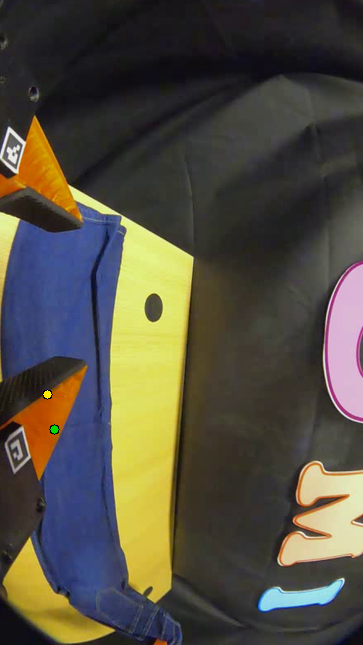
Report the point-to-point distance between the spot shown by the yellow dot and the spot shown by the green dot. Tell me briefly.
Close to 1.7 cm.

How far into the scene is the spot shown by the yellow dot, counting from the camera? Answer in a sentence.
That's 9.6 cm.

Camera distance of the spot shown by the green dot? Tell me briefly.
About 9.8 cm.

